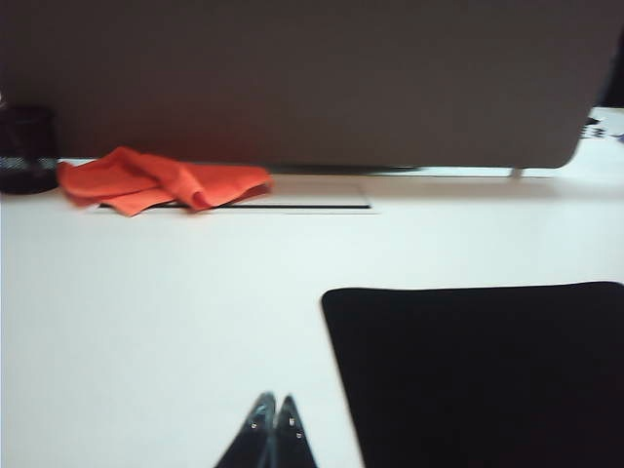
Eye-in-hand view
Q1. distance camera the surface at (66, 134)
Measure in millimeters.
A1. 681

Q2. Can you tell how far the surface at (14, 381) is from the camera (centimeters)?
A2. 33.2

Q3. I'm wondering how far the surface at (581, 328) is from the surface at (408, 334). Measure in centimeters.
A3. 17.8

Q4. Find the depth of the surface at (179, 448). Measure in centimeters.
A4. 29.5

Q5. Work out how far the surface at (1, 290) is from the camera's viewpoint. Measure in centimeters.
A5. 42.6

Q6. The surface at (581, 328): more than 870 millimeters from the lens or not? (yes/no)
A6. no

